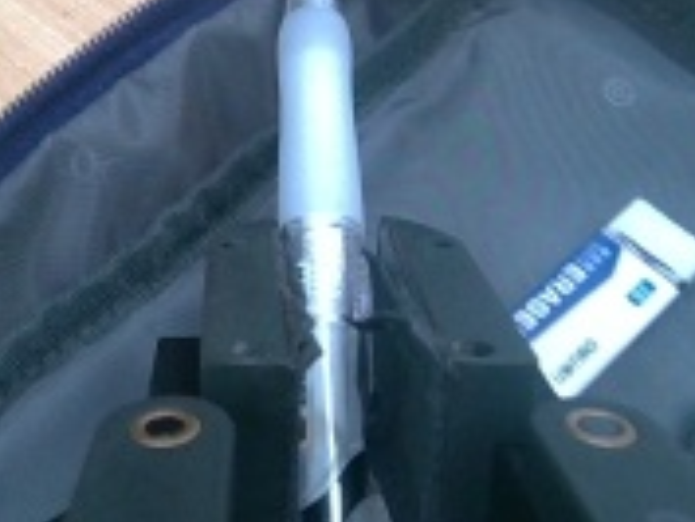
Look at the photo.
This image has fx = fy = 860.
The camera's distance to the spot at (331, 410) comes out to 3.6 in.
A straight line from the spot at (571, 190) to the spot at (53, 17) would be 5.3 in long.
The range from the camera to the spot at (445, 323) is 3.2 in.
The distance of the spot at (528, 29) from the spot at (123, 206) is about 3.7 in.
